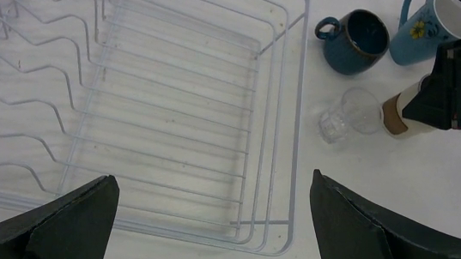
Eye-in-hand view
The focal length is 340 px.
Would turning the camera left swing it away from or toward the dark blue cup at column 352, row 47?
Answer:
away from
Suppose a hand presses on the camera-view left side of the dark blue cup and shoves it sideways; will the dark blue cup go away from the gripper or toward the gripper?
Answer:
away from the gripper
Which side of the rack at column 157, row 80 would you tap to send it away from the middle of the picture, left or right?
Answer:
right
